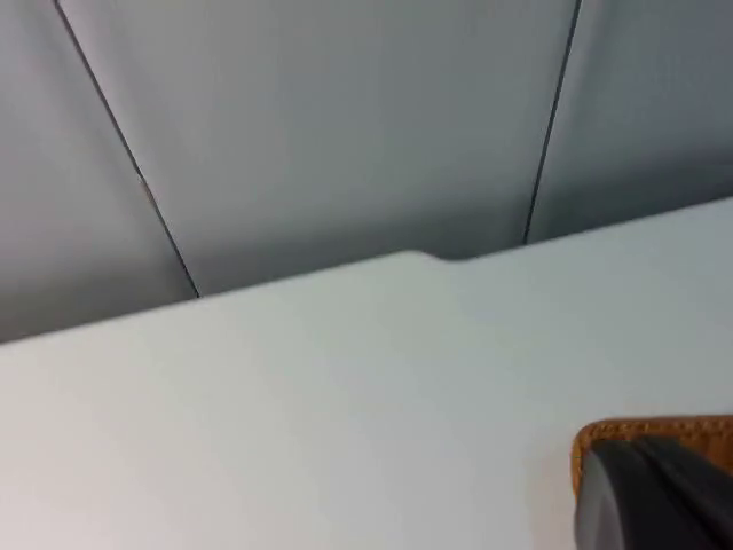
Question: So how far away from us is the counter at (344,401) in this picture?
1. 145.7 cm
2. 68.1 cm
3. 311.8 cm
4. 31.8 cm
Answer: 2

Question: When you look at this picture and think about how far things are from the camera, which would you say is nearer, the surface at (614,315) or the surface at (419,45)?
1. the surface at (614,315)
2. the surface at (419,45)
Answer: 2

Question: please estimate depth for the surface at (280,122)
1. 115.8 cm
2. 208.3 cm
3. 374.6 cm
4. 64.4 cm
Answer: 4

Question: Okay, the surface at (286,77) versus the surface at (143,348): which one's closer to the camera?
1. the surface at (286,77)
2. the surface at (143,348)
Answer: 1

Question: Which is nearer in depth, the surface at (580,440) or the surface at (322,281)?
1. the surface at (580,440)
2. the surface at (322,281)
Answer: 1

